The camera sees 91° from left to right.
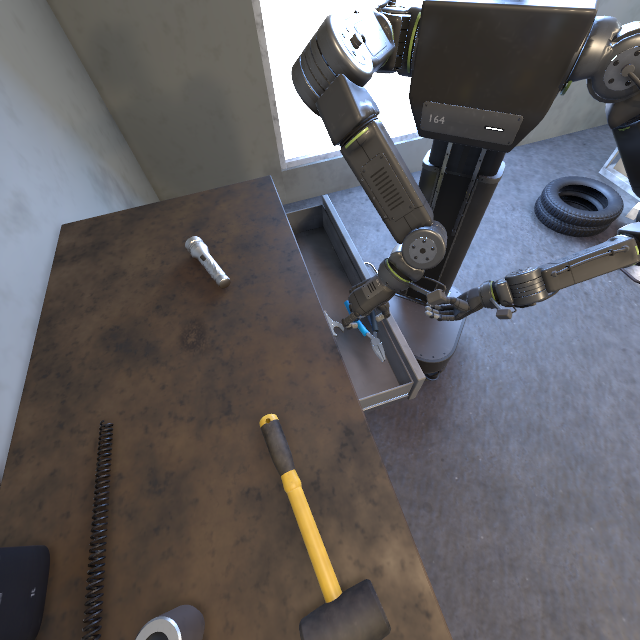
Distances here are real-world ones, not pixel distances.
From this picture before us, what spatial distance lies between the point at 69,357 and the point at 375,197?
684mm

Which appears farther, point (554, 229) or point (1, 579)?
point (554, 229)

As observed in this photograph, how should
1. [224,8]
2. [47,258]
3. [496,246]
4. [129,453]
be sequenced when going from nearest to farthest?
[129,453], [47,258], [224,8], [496,246]

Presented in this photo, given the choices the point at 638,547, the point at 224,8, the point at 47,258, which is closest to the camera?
the point at 47,258

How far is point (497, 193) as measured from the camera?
2.21m

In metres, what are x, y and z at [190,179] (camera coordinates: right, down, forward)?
(-0.802, -0.870, 1.949)

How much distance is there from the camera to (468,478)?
1.26 m

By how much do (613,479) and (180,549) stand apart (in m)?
1.57

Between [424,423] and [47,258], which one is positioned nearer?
[47,258]

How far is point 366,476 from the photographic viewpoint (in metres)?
0.50

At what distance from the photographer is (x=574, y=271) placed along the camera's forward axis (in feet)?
2.07

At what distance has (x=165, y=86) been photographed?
155.5cm

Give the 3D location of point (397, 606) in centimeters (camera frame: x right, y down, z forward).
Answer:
(10.2, 37.5, 41.2)

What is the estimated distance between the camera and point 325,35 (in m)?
0.41

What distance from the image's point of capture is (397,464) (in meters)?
1.30

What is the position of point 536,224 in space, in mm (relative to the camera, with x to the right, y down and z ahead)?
(1385, -611, 2014)

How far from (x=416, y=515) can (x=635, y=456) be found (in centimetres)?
92.2

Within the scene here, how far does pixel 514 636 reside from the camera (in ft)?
3.31

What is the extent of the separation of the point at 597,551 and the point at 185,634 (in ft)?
4.71

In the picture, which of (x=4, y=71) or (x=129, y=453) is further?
(x=4, y=71)

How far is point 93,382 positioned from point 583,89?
3383mm

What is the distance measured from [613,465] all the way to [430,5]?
1647 millimetres

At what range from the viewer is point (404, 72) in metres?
0.65
